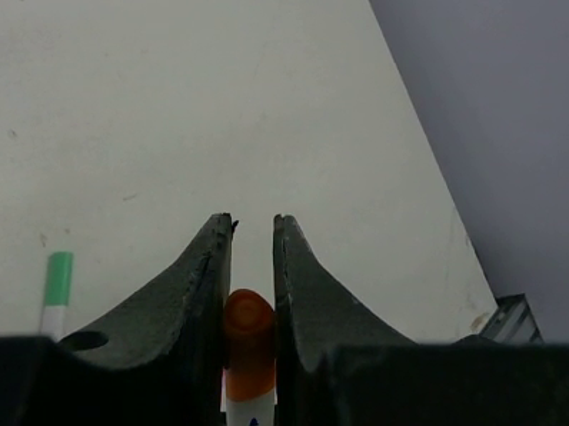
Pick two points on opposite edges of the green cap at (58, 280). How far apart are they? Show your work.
Physical size ≈ 2.9 cm
Edges: (56, 304), (61, 252)
Apparent size = sqrt((61 - 56)^2 + (304 - 252)^2) = 52 px
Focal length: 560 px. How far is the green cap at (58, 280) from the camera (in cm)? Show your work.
Distance from the camera = focal length * physical size / apparent size = 560 * 2.9 / 52 = 31.2 cm
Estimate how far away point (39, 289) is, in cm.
31.2
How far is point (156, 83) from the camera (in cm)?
41.4
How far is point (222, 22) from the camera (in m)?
0.48
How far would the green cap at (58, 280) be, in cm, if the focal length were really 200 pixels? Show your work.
Distance from the camera = focal length * physical size / apparent size = 200 * 2.9 / 52 = 11.2 cm
